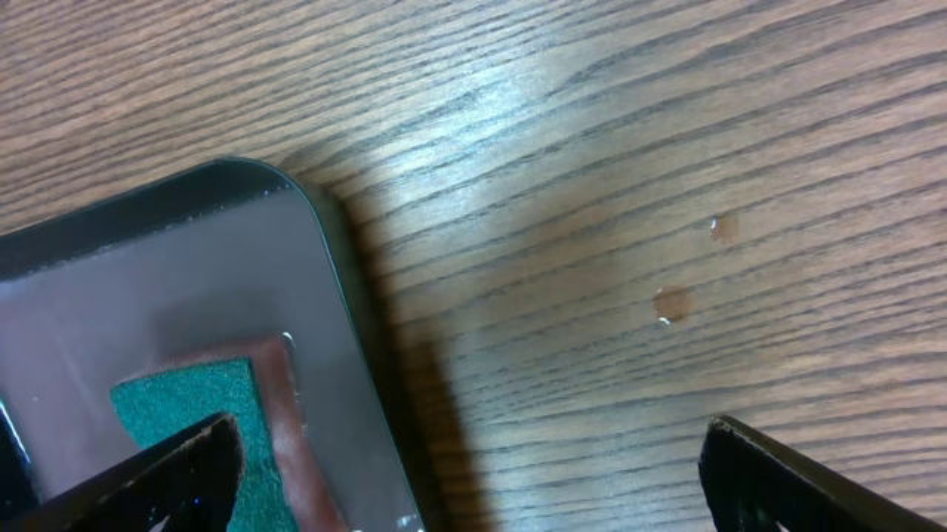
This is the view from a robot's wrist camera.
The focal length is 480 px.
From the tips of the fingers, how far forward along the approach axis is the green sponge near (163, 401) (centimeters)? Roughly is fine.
About 7 centimeters

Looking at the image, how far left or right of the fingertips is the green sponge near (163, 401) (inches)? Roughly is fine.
Left: 4 inches

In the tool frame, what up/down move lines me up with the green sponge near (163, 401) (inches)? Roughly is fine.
Down: 2 inches

